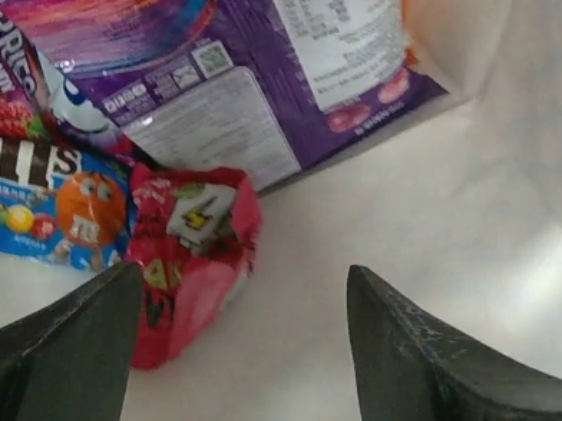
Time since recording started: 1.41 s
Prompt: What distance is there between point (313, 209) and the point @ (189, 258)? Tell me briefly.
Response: It comes to 2.3 inches.

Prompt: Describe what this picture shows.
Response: A dark two-fingered gripper is held open near a small red wrapper, with a blue packet and a larger purple packet lying beside it.

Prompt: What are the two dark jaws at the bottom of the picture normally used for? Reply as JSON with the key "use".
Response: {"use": "gripping and picking up objects"}

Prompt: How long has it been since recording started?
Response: It has been 1.41 s since recording started.

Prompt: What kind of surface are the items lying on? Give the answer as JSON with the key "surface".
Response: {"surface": "a plain, smooth, pale surface"}

